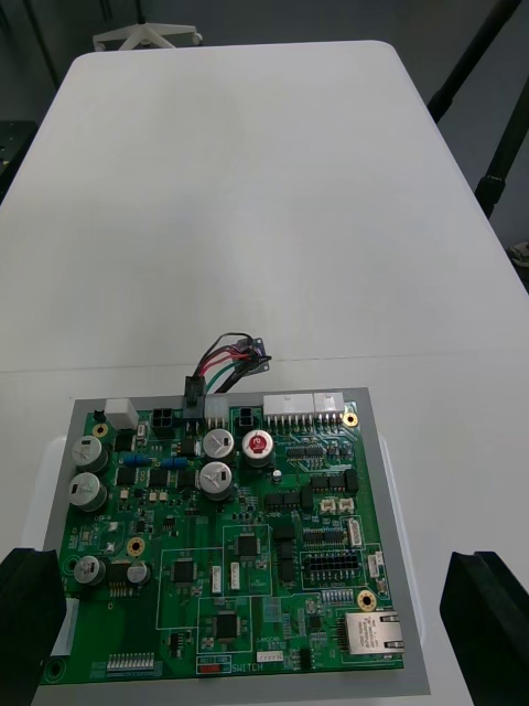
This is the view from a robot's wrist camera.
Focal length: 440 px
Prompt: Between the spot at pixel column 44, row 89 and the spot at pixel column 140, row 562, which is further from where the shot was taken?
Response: the spot at pixel column 44, row 89

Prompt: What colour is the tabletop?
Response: White.

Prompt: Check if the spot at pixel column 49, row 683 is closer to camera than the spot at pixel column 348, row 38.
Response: yes

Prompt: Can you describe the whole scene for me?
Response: A populated circuit board rests on a flat grey plate at the near end of a long, pale table, with a short bundle of wires coming from its far edge. Two dark gripper fingers poke in at the lower left and right. The rest of the tabletop is mostly bare, with a dim floor and some stand legs beyond it.

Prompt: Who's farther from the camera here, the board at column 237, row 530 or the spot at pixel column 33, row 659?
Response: the board at column 237, row 530

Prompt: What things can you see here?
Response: A circuit board on a grey plate, a small bundle of wires, a table, dark gripper fingers at the edges, and some stands or legs in the background.

